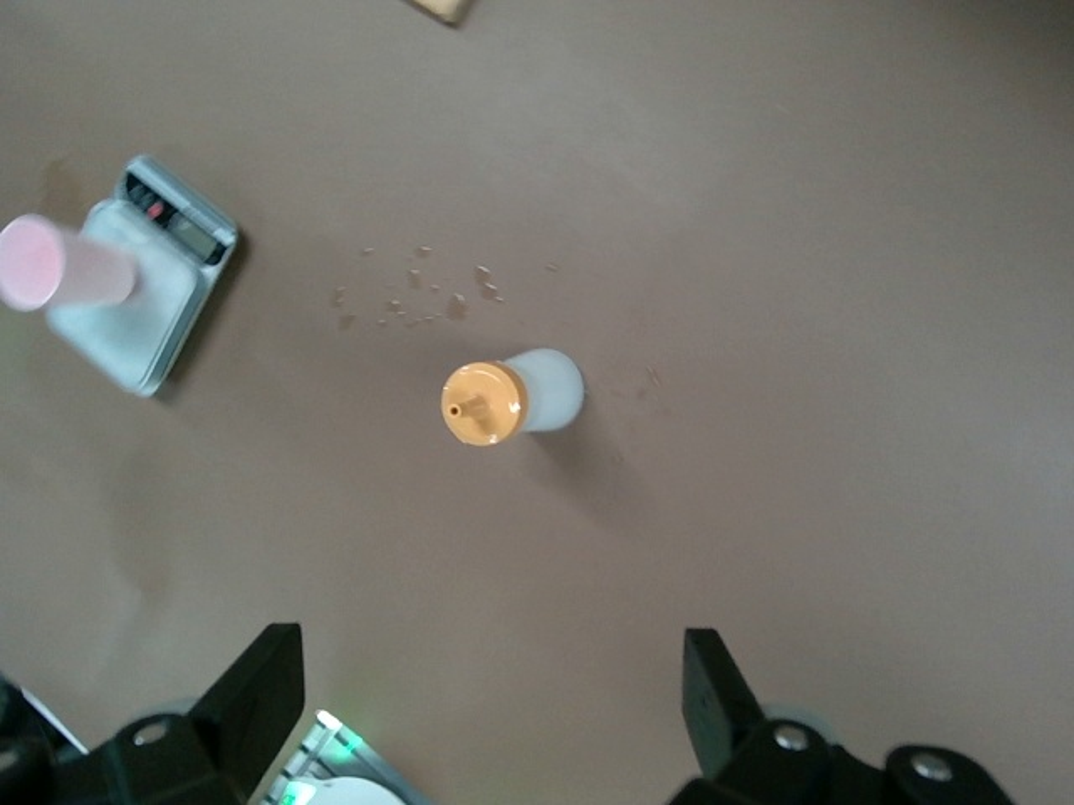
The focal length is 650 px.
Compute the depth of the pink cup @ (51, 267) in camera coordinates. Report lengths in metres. 0.545 m
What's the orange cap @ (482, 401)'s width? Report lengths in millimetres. 54 mm
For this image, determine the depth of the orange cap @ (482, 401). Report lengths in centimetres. 40.4 cm
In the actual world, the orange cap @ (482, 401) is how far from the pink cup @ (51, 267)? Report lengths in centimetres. 42.0 cm
